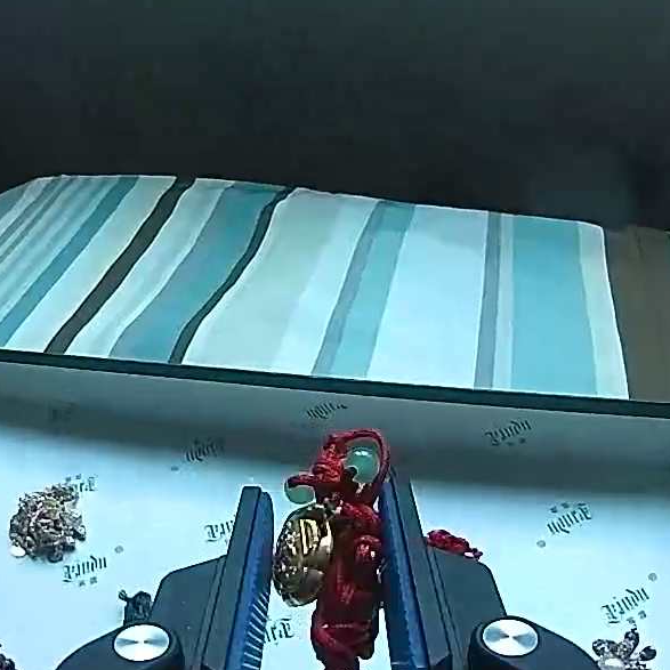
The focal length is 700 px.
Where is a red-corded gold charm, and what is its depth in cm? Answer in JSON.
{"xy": [301, 556], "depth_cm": 11.4}
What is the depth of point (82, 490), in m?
0.284
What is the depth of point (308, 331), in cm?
35.4
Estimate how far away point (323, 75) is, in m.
0.665
